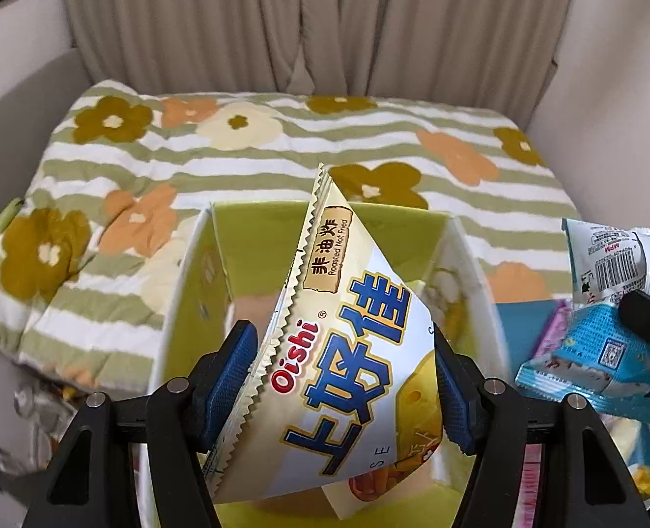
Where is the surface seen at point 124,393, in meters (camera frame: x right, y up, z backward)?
(-0.393, -0.254, -0.453)

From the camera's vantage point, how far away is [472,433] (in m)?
0.06

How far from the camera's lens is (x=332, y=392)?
3.29 inches

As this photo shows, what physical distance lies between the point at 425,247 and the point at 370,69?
3.676 feet

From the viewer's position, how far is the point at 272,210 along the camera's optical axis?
291 mm

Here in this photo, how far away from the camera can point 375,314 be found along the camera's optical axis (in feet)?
0.31

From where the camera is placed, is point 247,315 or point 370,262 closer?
point 370,262

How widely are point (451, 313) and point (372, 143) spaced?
0.75 m

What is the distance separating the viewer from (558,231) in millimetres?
751

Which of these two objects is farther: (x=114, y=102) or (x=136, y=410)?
(x=114, y=102)

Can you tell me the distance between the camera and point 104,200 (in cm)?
63.3

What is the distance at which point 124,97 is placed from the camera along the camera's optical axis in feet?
2.65

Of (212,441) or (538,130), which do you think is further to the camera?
(538,130)

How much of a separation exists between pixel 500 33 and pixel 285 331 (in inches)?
59.92

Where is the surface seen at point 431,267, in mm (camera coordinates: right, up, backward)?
(121, -5, -332)

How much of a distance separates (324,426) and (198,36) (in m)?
1.31

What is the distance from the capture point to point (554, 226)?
76.1 centimetres
